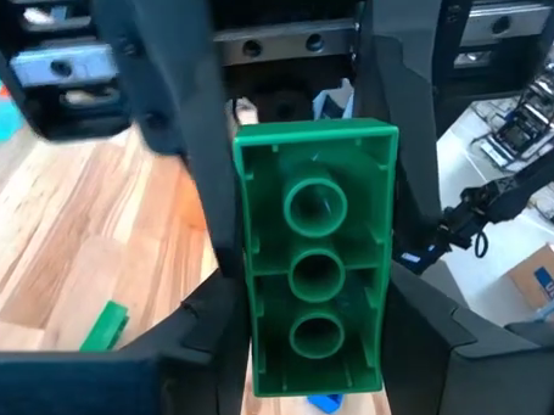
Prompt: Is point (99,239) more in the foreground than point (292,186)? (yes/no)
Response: No.

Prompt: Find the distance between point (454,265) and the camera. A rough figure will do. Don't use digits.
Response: Two hundred eighty-one centimetres.

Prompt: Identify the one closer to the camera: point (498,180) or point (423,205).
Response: Point (423,205).

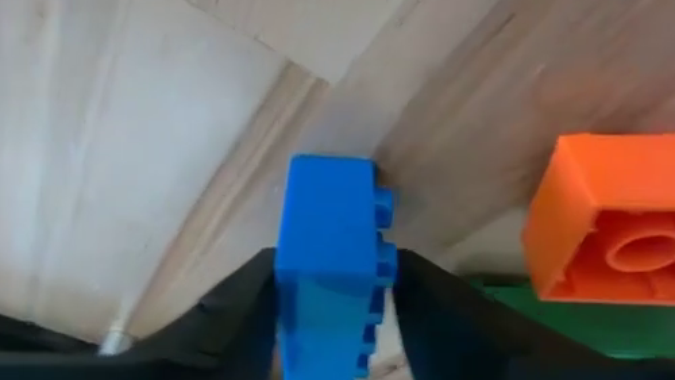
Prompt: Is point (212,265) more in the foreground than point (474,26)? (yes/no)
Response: No.

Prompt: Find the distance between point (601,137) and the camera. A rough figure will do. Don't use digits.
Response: Nine centimetres.

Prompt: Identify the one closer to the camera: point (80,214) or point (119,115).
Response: Point (119,115).

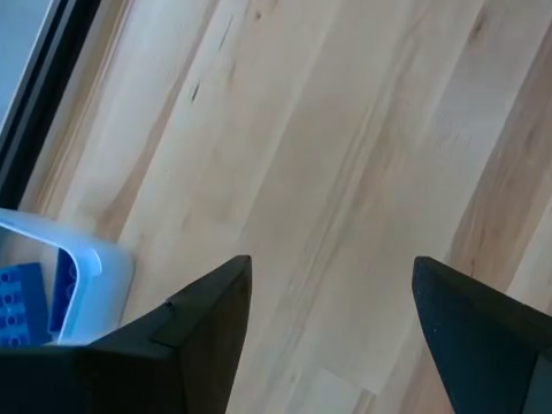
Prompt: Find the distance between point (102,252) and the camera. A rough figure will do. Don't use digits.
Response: Twenty-six centimetres.

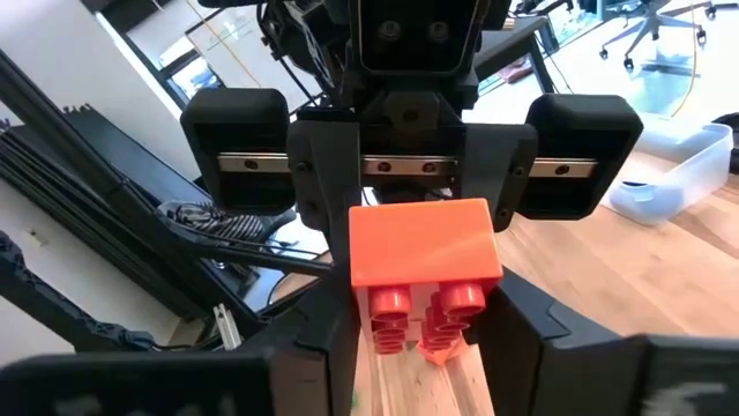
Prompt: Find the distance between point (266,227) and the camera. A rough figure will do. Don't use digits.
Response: One hundred eighty-eight centimetres.

